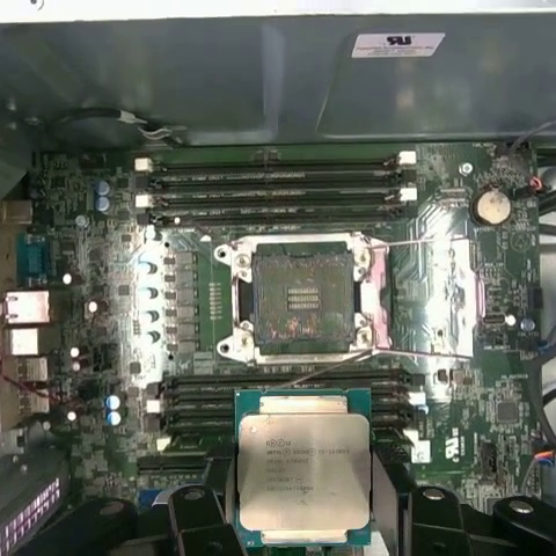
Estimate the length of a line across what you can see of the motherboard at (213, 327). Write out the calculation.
Real size ≈ 30.0 cm
Endpoints: (15, 327), (538, 327)
Size in the image = 538 − 15 = 523 px
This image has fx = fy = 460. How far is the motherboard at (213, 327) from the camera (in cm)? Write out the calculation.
Distance from the camera = focal length × real size / size in the image = 460 × 30.0 / 523 = 26.4 cm
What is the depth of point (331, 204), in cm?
27.2
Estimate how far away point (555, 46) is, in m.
0.159
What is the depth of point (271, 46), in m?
0.162
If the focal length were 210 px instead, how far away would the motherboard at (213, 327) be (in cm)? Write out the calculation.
Distance from the camera = focal length × real size / size in the image = 210 × 30.0 / 523 = 12.0 cm
